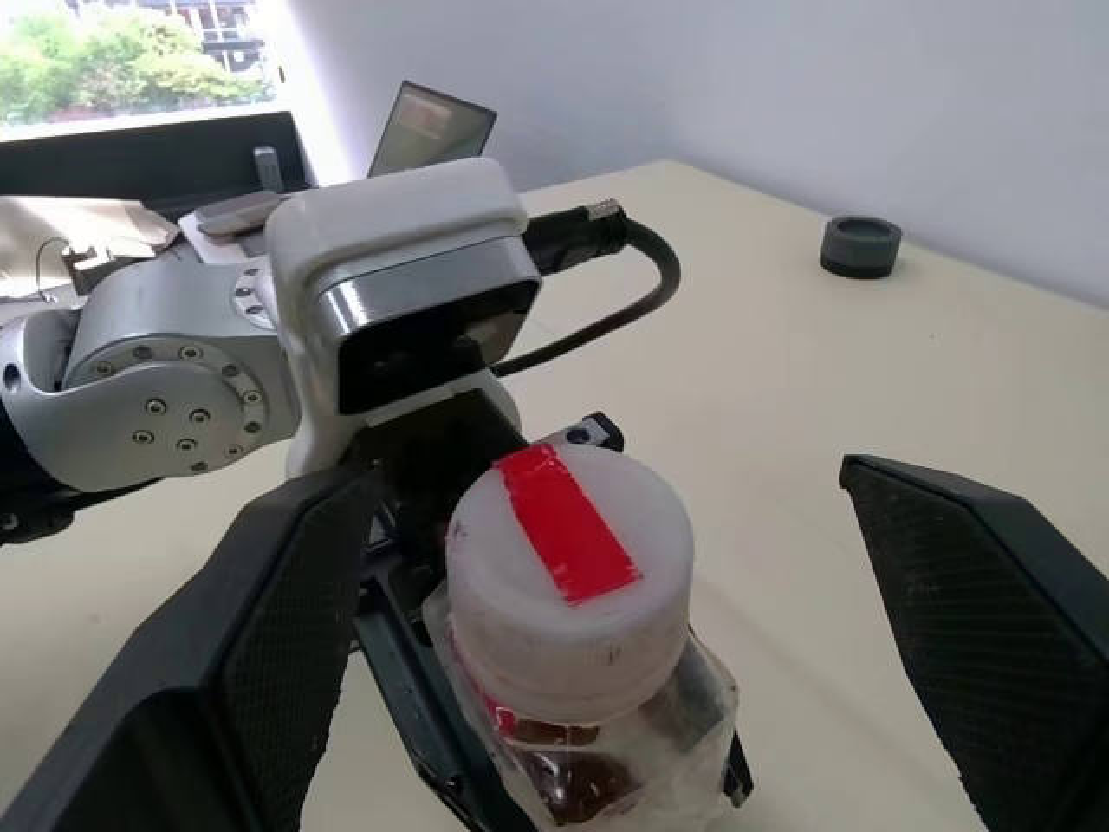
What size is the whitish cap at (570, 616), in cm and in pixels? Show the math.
Actual span ≈ 4.7 cm
Edge pixels: (570, 446), (570, 721)
Span in the image = 721 - 446 = 275 px
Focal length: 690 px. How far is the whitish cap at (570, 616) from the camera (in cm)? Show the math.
Depth = focal length × actual span / span in the image = 690 × 4.7 / 275 = 11.8 cm
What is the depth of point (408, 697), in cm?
14.9
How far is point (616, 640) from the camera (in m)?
0.103
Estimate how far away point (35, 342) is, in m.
0.210
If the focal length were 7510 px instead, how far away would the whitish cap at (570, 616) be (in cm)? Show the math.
Depth = focal length × actual span / span in the image = 7510 × 4.7 / 275 = 128.4 cm
